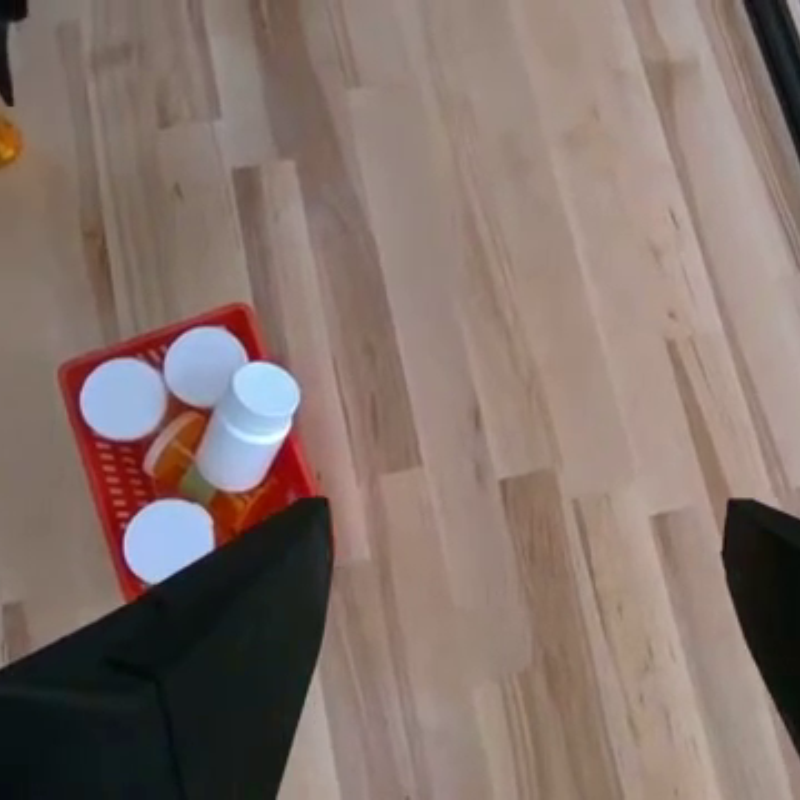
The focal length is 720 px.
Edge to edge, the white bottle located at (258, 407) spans 3.8 cm.
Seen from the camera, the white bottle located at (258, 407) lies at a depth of 36.7 cm.
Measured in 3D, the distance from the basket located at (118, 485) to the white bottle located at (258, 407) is 10.6 cm.
